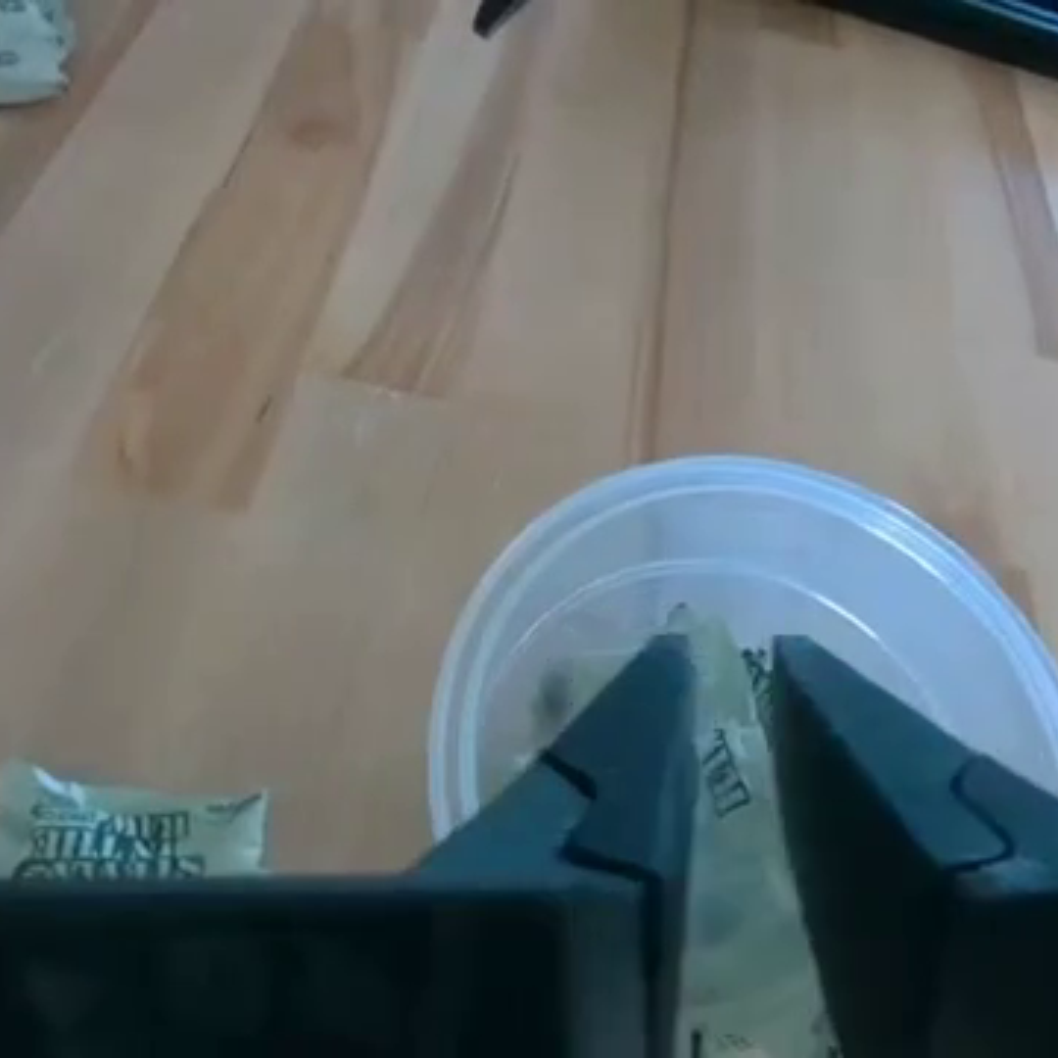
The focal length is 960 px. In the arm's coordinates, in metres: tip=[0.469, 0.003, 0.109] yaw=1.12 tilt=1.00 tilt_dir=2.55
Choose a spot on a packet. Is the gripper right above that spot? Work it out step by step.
Packet: at (721, 771)
Spot straight below the gripper: (592, 930)
Gap right in the picture ~ 0.008 m
Gap up in the picture ~ 0.007 m
Picture right, in the arm's axes = (cos(yaw), sin(yaw)) = (cos(1.12), sin(1.12)) = (0.436, 0.900)
Picture up, in the arm's axes = (-sin(yaw), cos(yaw)) = (-0.900, 0.436)
Move = gap right * picture right + gap up * picture up = 0.008 * (0.436, 0.900) + 0.007 * (-0.900, 0.436) = (-0.003, 0.010) m
New position = tip + move = (0.469, 0.003) + (-0.003, 0.010) = (0.466, 0.013) m
Distance to move = sqrt((-0.003)**2 + 0.010**2) = 0.010 m
Lined up (within 0.02 m)? 0.010 < 0.02, so yes
